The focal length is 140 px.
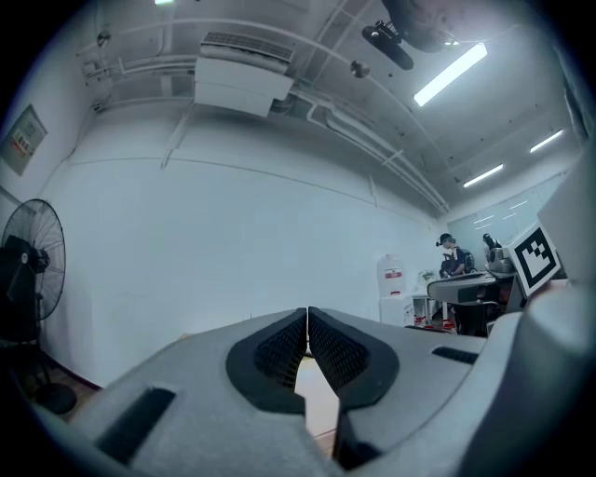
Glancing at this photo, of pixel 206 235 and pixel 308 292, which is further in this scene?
pixel 308 292

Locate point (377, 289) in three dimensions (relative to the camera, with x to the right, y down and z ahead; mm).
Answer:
(907, 608, 1502)

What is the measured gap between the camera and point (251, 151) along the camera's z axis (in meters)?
1.32

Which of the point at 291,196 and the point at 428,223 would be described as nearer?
the point at 291,196

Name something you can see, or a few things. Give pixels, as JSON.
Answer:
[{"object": "fan", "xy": [29, 270]}]

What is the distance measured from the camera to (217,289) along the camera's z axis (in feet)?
2.85

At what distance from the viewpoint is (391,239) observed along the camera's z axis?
1917 millimetres

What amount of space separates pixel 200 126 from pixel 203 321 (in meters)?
1.95

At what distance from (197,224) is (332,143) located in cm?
223.0

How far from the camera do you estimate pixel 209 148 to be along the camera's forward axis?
1.12 m

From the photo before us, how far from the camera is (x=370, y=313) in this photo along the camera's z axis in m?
1.36

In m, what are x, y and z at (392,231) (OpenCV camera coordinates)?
(1.436, -0.108, 1.991)

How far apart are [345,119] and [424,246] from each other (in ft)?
9.55

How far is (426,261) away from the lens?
236.5 cm

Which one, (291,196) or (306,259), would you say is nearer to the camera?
(306,259)

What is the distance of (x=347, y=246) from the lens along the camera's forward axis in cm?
148.6

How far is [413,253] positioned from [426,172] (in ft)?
6.59

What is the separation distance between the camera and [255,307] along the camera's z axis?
3.092ft
